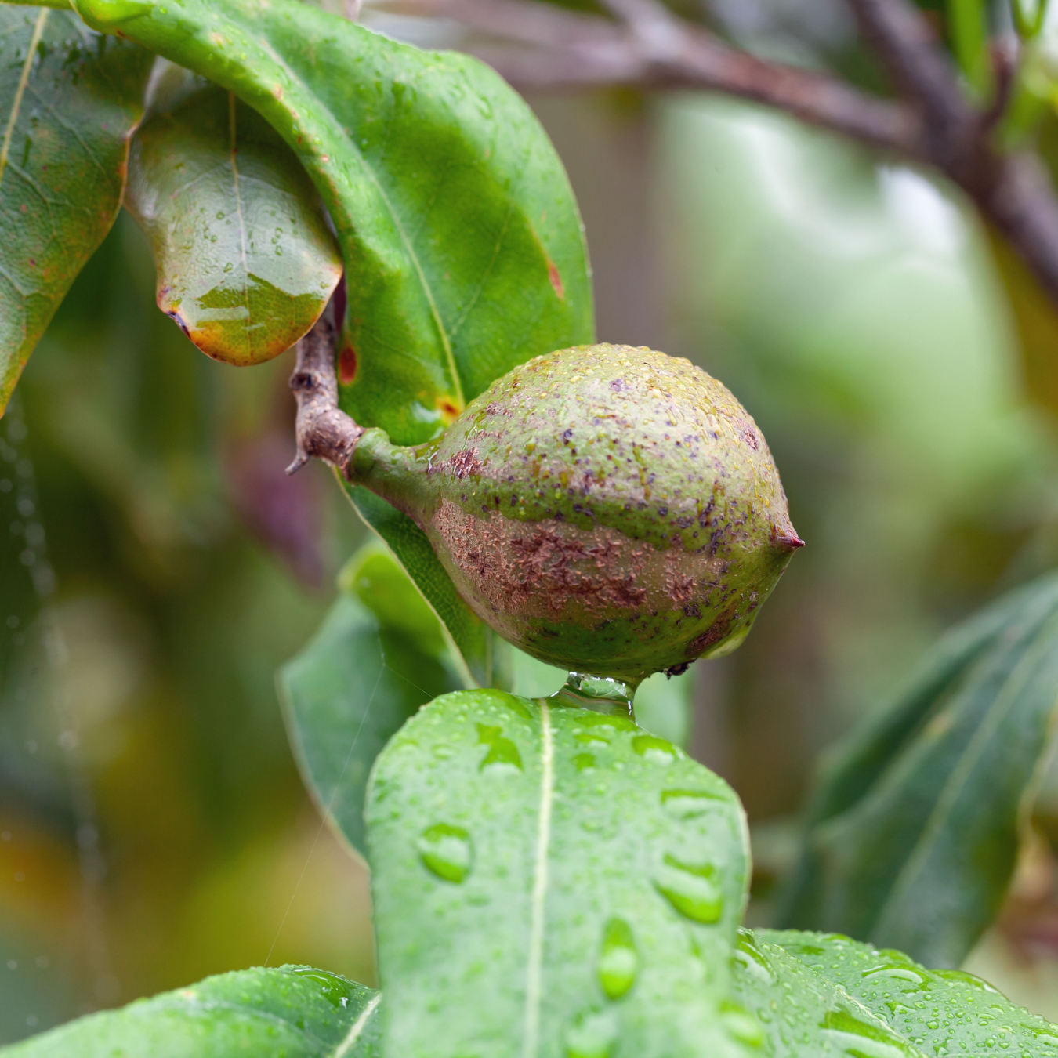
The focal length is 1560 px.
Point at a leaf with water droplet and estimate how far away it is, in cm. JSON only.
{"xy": [233, 217], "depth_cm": 15.0}
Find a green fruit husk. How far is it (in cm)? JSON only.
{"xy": [599, 510], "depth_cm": 13.6}
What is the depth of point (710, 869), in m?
0.12
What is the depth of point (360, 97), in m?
0.16
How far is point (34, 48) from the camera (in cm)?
15.5
